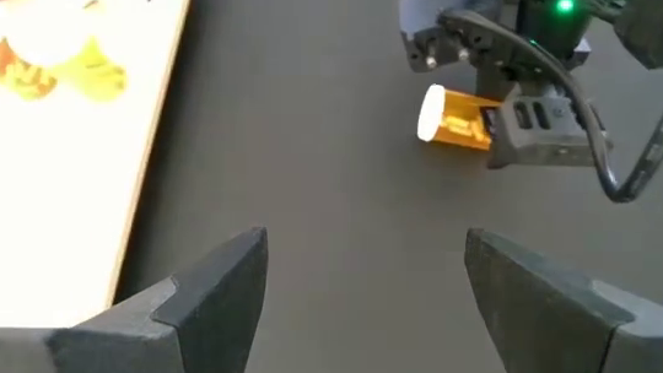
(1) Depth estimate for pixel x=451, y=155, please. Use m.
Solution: 0.342
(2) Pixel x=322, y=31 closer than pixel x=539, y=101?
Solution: No
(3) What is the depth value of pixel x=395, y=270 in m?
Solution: 0.315
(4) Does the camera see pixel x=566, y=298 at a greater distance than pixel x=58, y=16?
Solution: No
